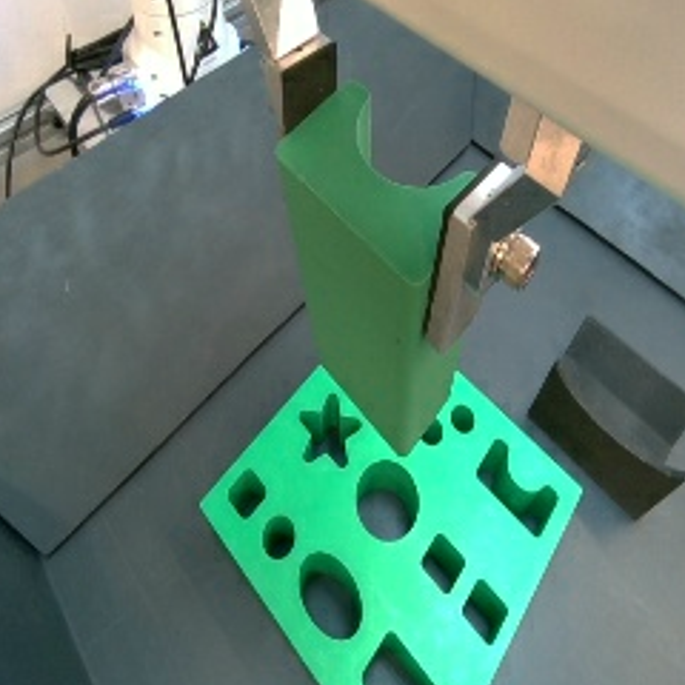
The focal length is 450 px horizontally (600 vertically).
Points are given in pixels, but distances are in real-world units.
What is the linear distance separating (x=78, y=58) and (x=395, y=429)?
0.763 m

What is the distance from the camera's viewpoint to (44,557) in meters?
0.400

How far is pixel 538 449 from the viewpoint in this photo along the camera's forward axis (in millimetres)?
397

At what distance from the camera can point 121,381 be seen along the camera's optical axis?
40.4cm

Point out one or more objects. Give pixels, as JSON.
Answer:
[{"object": "green board", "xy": [275, 555]}]

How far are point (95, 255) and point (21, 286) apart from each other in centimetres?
5.4

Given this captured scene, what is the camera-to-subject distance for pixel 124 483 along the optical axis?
0.431m

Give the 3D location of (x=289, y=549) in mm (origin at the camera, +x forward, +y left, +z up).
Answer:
(396, 47, -137)

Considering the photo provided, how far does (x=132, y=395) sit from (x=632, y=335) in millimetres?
543

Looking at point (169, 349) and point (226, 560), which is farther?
point (169, 349)

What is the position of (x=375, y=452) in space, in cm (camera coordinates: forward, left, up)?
(39.4, -2.9, -7.2)

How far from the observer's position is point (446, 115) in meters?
0.604

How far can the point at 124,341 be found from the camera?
0.397m

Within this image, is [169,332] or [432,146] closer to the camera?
[169,332]

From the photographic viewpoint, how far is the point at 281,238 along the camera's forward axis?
50.0 centimetres

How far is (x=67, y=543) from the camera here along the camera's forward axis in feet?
1.332

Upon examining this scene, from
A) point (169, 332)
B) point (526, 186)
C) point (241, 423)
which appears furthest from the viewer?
point (241, 423)

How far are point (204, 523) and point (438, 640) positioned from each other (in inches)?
8.68
